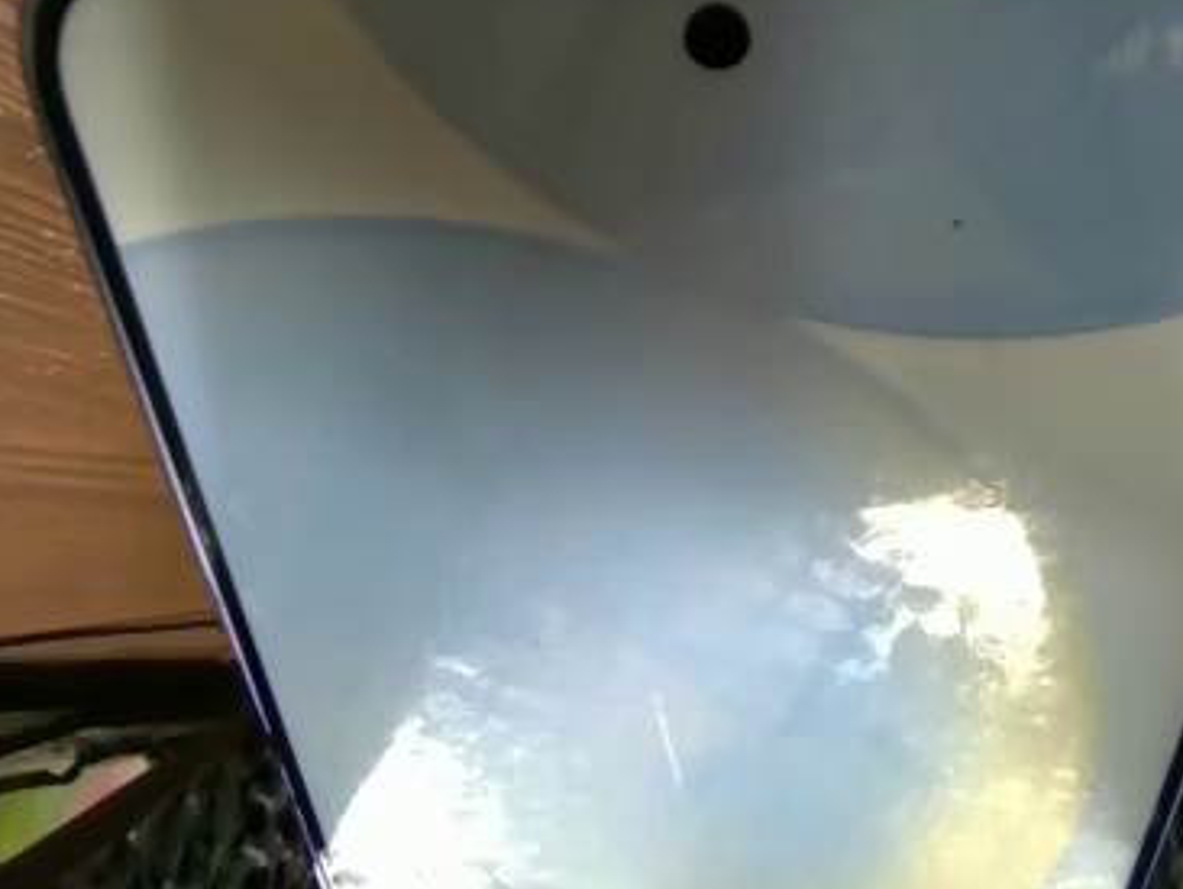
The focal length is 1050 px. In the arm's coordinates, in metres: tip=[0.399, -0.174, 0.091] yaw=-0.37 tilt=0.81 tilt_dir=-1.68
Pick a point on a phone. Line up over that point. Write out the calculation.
Phone: pixel (735, 273)
Going straight down, the gripper lands at: (737, 761)
Offset right in the image ≈ 0.006 m
Offset up in the image ≈ 0.044 m
Image right, in the arm's axes = (cos(yaw), sin(yaw)) = (cos(-0.37), sin(-0.37)) = (0.932, -0.362)
Image up, in the arm's axes = (-sin(yaw), cos(yaw)) = (0.362, 0.932)
Move = offset right × image right + offset up × image up = 0.006 × (0.932, -0.362) + 0.044 × (0.362, 0.932) = (0.022, 0.039) m
Target = tip + move = (0.399, -0.174) + (0.022, 0.039) = (0.421, -0.135) m
Distance to move = √(0.022² + 0.039²) = 0.045 m
Lined up before moving (within 0.02 m)? 0.045 ≥ 0.02, so no
